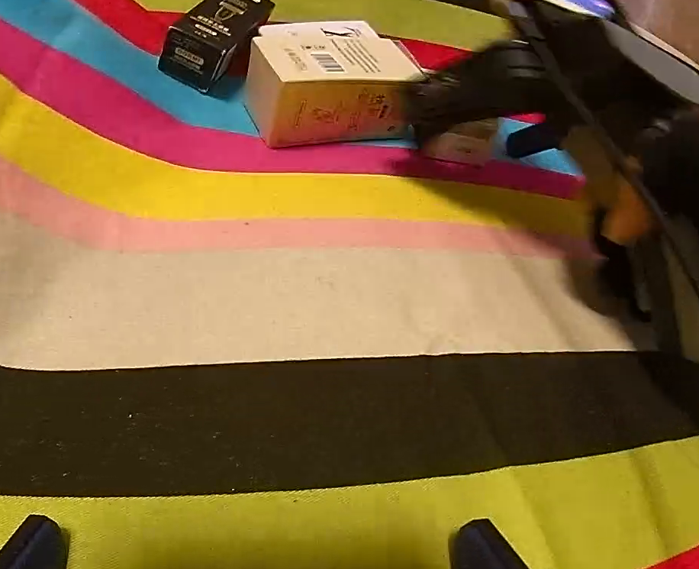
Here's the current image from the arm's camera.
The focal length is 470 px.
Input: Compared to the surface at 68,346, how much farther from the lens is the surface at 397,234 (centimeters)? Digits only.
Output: 6.3
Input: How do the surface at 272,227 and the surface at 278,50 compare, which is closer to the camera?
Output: surface at 272,227
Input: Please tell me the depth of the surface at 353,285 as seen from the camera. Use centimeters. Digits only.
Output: 15.5
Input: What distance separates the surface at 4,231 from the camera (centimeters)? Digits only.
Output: 13.0
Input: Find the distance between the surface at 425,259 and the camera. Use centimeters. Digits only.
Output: 17.3
